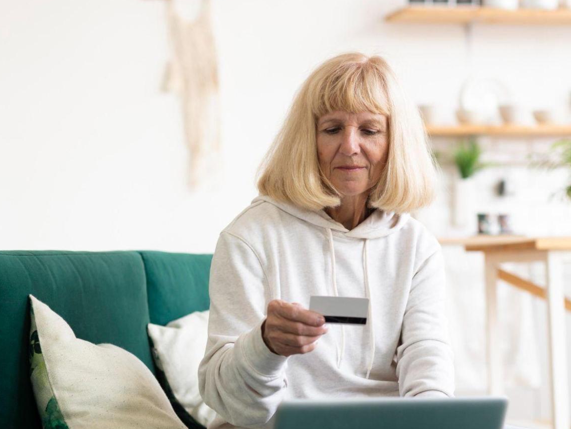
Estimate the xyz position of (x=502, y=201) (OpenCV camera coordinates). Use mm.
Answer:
(1008, -59, 4688)

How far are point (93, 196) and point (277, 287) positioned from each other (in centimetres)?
287

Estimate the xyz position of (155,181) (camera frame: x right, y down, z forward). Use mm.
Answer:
(-565, -144, 4477)

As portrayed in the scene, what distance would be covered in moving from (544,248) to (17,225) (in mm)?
2369

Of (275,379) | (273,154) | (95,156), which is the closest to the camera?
(275,379)

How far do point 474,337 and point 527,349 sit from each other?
24 centimetres

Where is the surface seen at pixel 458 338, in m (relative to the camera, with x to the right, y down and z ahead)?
(0.77, 0.55, 4.50)

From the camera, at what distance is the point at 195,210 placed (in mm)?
4492

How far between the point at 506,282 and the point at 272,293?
8.48 feet

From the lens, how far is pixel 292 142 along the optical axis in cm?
176

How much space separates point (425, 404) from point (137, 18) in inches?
140

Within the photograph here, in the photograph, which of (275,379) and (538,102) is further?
(538,102)

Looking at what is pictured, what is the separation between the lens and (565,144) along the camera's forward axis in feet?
15.2

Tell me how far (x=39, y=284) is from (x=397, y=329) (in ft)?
2.06

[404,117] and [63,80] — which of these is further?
[63,80]

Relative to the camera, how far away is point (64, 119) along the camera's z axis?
14.6ft

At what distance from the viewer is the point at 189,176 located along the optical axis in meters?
4.49

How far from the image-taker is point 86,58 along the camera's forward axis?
447cm

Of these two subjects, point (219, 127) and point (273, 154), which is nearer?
point (273, 154)

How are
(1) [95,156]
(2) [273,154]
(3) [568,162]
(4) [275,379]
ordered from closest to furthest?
(4) [275,379] → (2) [273,154] → (3) [568,162] → (1) [95,156]

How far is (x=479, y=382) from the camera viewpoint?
4462 mm

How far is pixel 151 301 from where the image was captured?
7.50 feet

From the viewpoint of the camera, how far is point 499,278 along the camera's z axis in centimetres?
358
